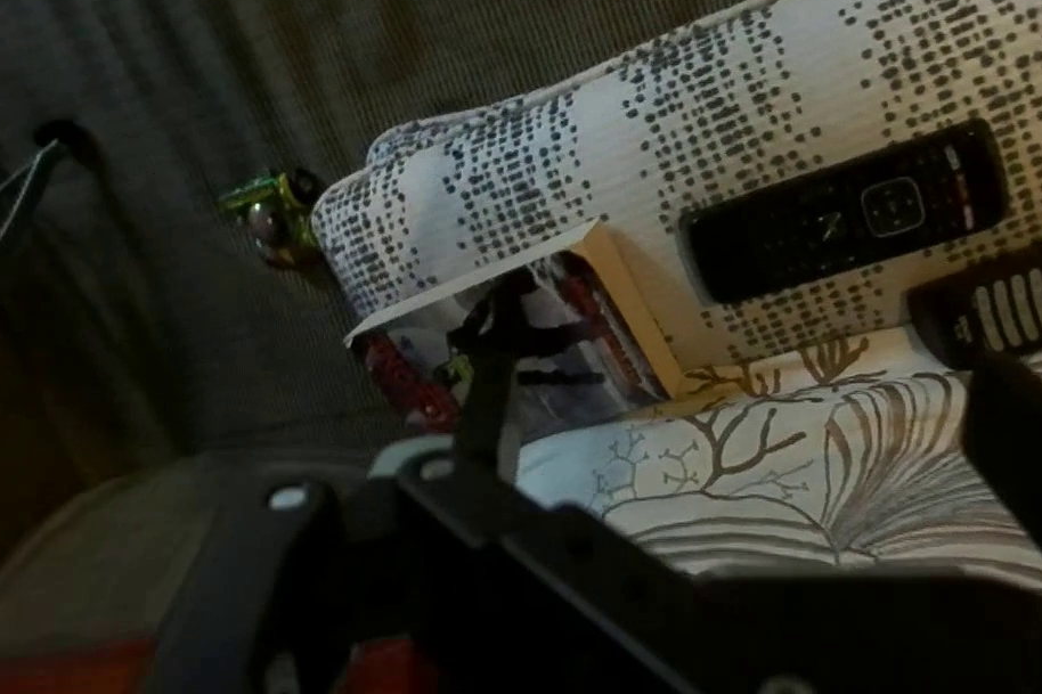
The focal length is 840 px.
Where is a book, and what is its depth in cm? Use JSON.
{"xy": [551, 308], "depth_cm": 45.3}
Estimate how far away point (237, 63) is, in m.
0.663
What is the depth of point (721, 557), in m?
0.377
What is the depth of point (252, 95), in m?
0.672
